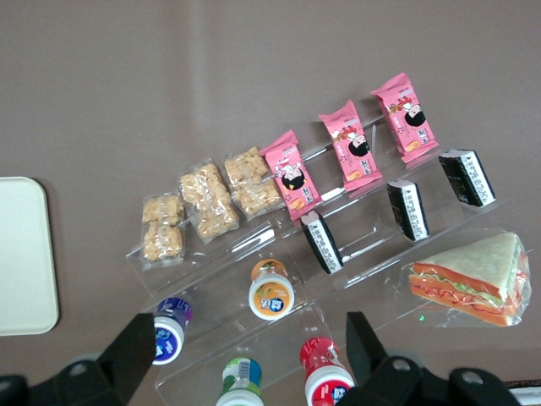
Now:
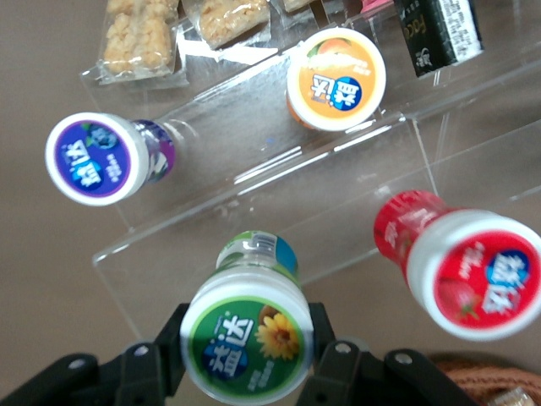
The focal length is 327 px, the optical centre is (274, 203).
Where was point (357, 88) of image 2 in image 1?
[281, 302]
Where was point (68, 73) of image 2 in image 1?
[115, 250]
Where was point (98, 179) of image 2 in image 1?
[161, 353]
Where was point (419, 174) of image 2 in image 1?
[320, 327]
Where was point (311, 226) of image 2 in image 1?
[269, 357]
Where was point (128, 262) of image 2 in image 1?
[174, 385]
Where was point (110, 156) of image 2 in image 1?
[167, 342]
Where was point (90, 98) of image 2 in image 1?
[129, 264]
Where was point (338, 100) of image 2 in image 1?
[273, 307]
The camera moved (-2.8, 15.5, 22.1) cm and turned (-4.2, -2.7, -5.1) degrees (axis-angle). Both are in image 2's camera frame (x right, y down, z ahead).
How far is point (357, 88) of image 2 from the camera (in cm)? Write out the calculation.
Match in image 1: (281, 302)
Lens distortion: small
Corrected for the turn = (281, 302) rotated by (4.2, 2.7, 5.1) degrees = (289, 277)
Shift in y = 277 - 88 = 189 px
Pixels from centre = 277 - 203 = 74 px
Depth = (focal length * move down - pixels from centre * move ahead) / shift = (327 * 15.5 - 74 * 22.1) / 189 = (5068.5 - 1635.4) / 189 = 3433.1 / 189 = 18.2 cm
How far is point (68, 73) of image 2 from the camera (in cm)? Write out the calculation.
Match in image 1: (115, 250)
Lens distortion: small
Corrected for the turn = (115, 250) rotated by (4.2, 2.7, 5.1) degrees = (132, 212)
Shift in y = 212 - 73 = 139 px
Pixels from centre = 212 - 203 = 9 px
Depth = (focal length * move down - pixels from centre * move ahead) / shift = (327 * 15.5 - 9 * 22.1) / 139 = (5068.5 - 198.9) / 139 = 4869.6 / 139 = 35.0 cm
